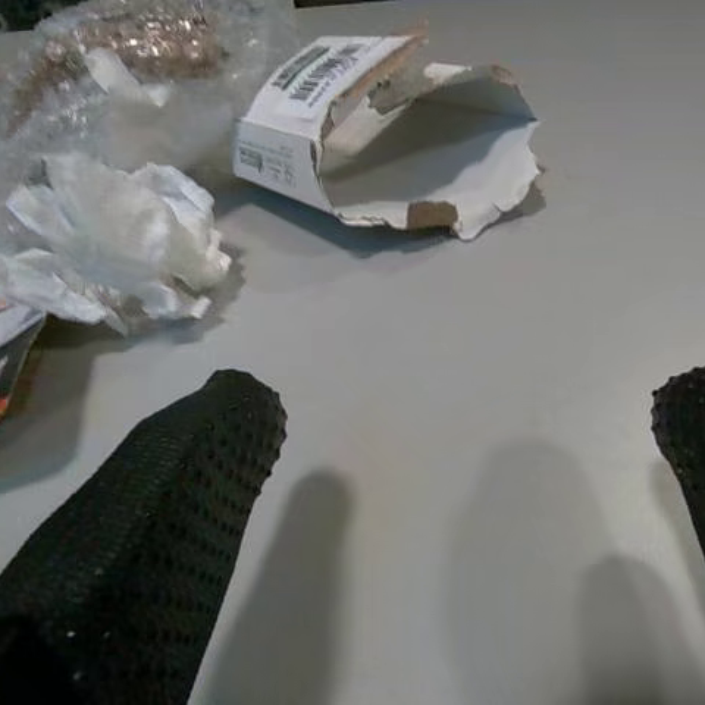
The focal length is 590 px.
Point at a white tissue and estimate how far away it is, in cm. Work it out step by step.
Location: (127, 248)
Edge pixels: (88, 322), (123, 171)
Size in pixels = sqrt((123 - 88)^2 + (322 - 171)^2) = 155 px
True size: about 4.2 cm
Depth = focal length * true size / size in pixels = 590 * 4.2 / 155 = 16.0 cm
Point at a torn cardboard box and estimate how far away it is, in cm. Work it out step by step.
Location: (375, 135)
Edge pixels: (268, 83), (528, 187)
Size in pixels = sqrt((528 - 268)^2 + (187 - 83)^2) = 280 px
True size: about 10.5 cm
Depth = focal length * true size / size in pixels = 590 * 10.5 / 280 = 22.1 cm
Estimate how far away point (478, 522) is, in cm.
12.0
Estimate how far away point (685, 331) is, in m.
0.16
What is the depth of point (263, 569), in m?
0.12
